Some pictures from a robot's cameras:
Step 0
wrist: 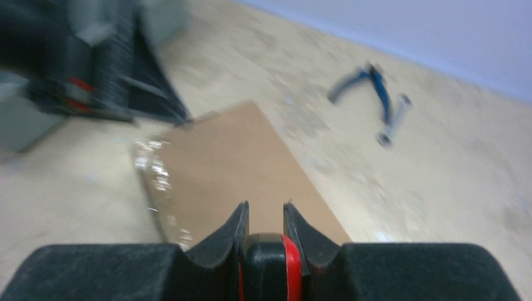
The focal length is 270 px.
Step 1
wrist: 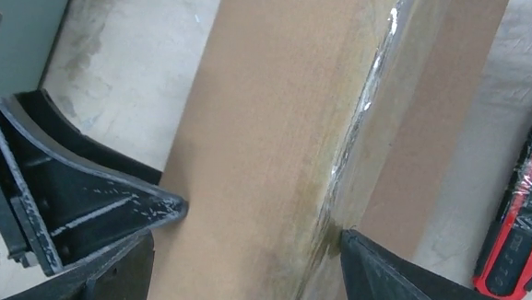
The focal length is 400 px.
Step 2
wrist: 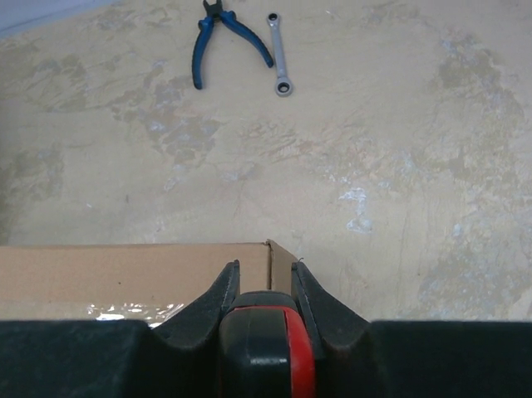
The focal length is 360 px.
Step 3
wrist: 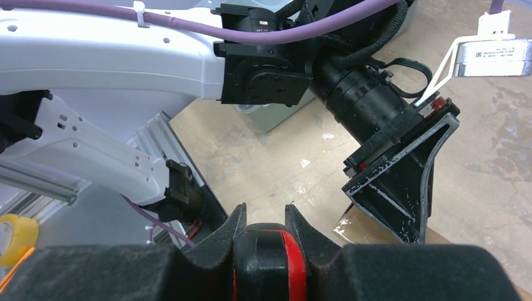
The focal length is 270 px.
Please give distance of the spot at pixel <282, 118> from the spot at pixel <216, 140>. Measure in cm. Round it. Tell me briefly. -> Close to 16 centimetres.
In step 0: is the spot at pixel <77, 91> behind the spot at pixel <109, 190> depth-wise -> No
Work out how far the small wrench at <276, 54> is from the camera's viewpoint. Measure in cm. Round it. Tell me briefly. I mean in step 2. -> About 51 centimetres from the camera.
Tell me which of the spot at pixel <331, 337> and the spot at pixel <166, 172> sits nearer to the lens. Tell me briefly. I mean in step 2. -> It's the spot at pixel <331, 337>.
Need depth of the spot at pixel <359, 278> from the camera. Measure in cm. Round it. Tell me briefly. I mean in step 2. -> Maybe 42 centimetres.
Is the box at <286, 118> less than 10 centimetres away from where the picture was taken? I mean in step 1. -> No
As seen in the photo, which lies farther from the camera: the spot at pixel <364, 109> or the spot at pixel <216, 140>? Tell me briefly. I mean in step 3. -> Probably the spot at pixel <216, 140>.
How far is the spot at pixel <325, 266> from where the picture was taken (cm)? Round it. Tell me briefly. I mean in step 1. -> About 15 centimetres.
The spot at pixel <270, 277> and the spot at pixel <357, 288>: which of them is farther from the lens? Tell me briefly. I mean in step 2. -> That's the spot at pixel <357, 288>.
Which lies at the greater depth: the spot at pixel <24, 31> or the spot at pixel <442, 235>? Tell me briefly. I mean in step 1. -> The spot at pixel <24, 31>, by depth.
